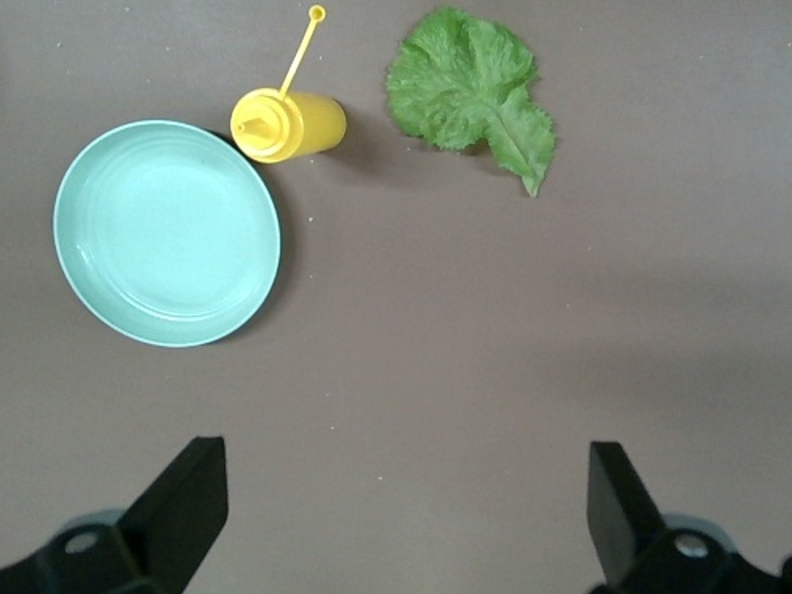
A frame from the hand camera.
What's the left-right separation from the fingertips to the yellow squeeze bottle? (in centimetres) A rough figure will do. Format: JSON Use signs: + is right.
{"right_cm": -10}

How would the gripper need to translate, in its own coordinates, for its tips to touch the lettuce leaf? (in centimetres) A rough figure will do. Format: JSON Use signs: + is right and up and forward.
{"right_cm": 2, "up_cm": 15, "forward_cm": 37}

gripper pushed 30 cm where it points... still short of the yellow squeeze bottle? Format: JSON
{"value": false}

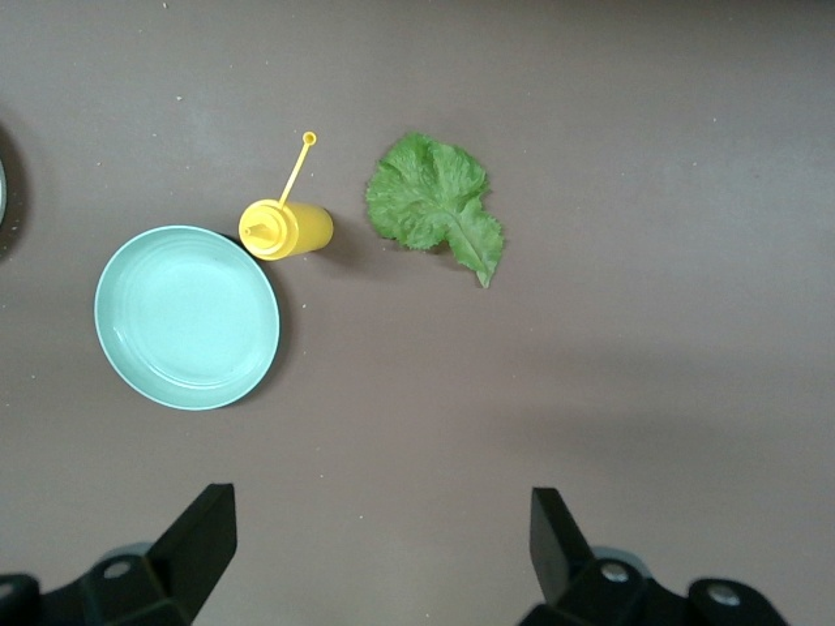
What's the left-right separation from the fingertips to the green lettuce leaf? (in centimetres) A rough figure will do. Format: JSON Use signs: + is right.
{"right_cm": 2}

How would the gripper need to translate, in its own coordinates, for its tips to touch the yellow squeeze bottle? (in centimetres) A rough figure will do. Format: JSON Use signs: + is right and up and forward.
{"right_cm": -10, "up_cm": 10, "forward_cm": 23}

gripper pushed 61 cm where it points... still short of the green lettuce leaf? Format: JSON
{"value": false}

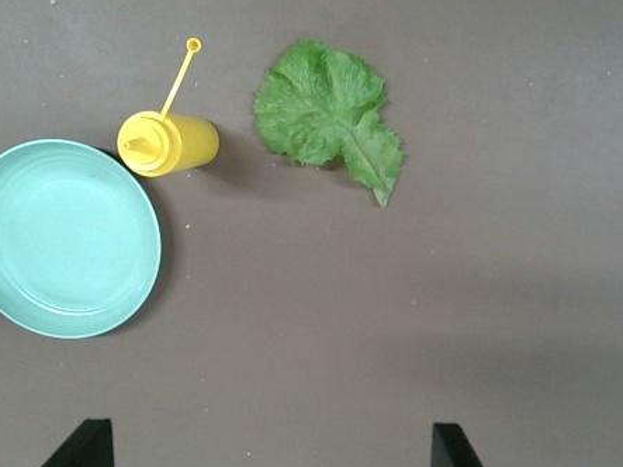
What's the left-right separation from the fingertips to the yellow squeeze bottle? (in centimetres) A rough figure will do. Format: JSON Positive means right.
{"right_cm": -9}

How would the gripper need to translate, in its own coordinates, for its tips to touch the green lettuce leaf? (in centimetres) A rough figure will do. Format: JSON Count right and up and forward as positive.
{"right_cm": 2, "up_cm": 15, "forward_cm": 37}

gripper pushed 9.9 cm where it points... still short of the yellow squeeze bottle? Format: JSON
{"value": true}

